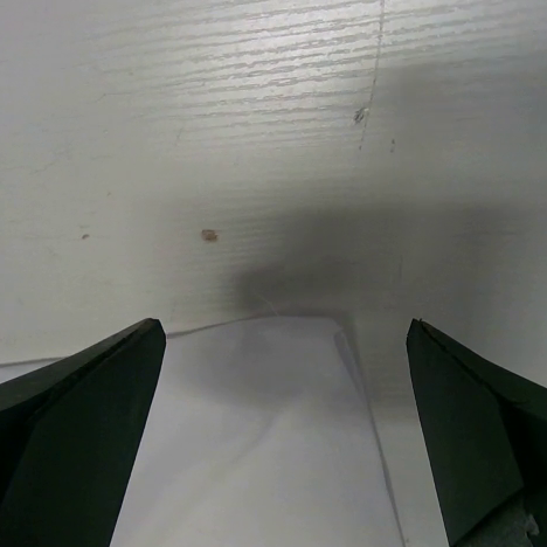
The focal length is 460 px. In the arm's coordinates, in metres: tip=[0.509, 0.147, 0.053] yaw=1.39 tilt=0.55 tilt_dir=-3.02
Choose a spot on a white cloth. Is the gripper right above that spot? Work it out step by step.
White cloth: at (258, 459)
Where the gripper would land: (305, 288)
Error right in the image ≈ -0.024 m
Error up in the image ≈ -0.094 m
Image right, in the arm's axes = (cos(yaw), sin(yaw)) = (cos(1.39), sin(1.39)) = (0.180, 0.984)
Image up, in the arm's axes = (-sin(yaw), cos(yaw)) = (-0.984, 0.180)
Move = error right × image right + error up × image up = -0.024 × (0.180, 0.984) + (-0.094) × (-0.984, 0.180) = (0.088, -0.041) m
Goal = tip + move = (0.509, 0.147) + (0.088, -0.041) = (0.597, 0.106) m
Length of the move = √(0.088² + (-0.041)²) = 0.097 m
Lined up (within 0.02 m)? 0.097 ≥ 0.02, so no
